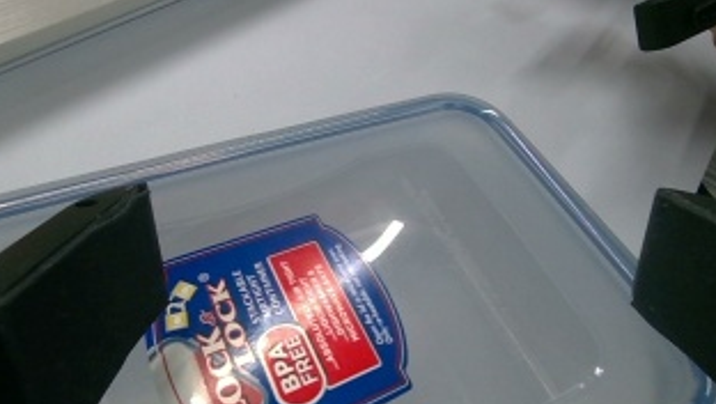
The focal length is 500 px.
Out of the spot at pixel 267,393 and the spot at pixel 340,90, which is closer in? Reply in plain English.
The spot at pixel 267,393 is nearer.
What's the front-to-back distance from the blue-and-red label seen at 281,343 to the spot at pixel 150,58, relative to the camera? Reply in plain English.
Just about 0.093 meters.
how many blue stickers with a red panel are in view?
just one
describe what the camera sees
A clear plastic Lock & Lock container with a blue and red label sits on a pale surface, with black gripper fingers at the edges of the view.
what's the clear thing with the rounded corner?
a plastic food container
